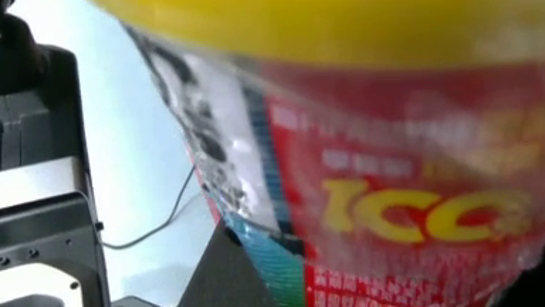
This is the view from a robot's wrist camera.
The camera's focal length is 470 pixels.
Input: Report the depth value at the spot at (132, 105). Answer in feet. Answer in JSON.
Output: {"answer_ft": 5.6}
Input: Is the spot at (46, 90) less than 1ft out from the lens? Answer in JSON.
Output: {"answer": false}
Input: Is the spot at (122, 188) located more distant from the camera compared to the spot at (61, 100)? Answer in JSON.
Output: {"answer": true}
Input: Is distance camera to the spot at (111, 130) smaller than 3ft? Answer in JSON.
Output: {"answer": false}
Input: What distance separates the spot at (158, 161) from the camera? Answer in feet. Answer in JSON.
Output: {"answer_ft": 5.1}
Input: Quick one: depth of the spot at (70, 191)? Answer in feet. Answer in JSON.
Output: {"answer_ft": 1.8}
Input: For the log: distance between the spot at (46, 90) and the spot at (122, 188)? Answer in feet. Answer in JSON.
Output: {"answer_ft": 3.1}
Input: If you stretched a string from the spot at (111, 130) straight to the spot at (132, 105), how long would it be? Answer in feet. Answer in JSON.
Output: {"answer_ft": 0.4}
